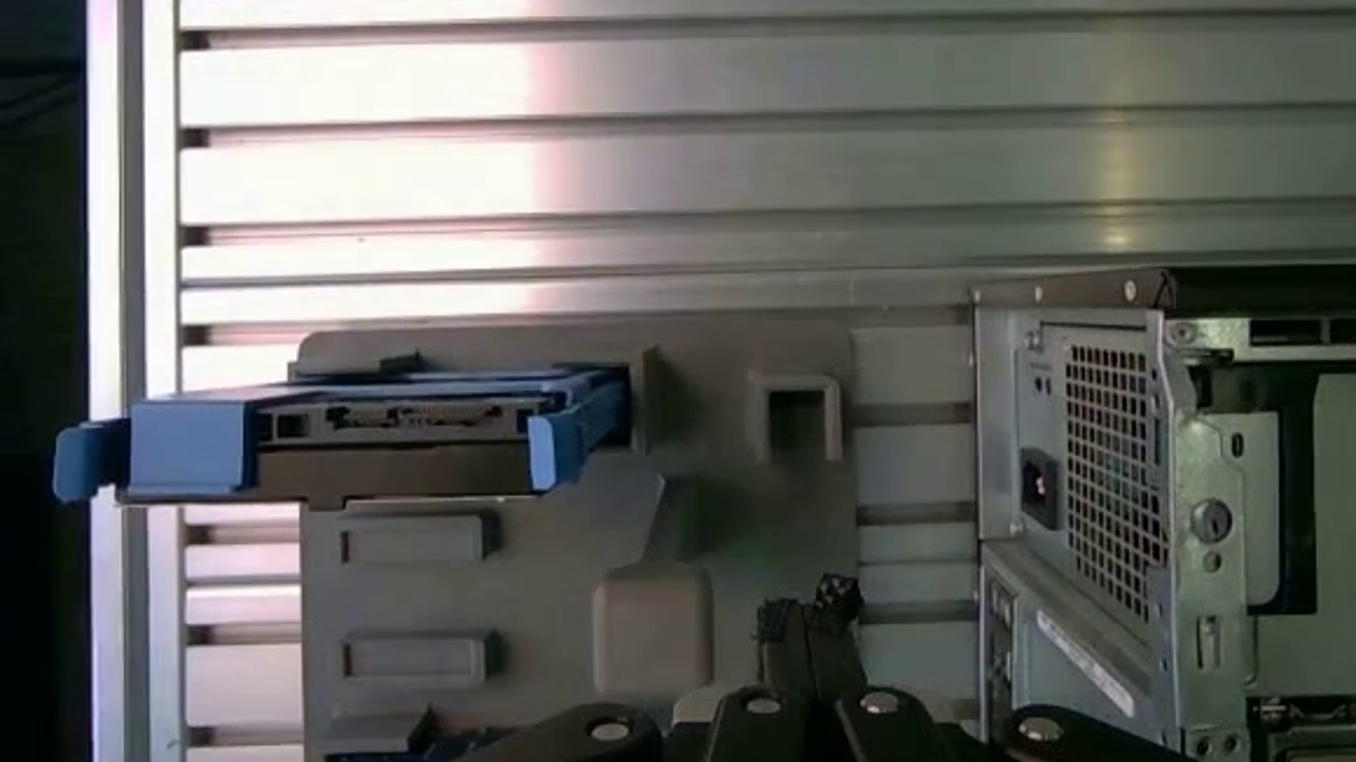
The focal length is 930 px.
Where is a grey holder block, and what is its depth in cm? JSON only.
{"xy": [429, 660], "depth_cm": 34.9}
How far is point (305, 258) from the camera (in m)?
0.37
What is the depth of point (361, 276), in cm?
37.0
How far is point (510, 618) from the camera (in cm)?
35.7
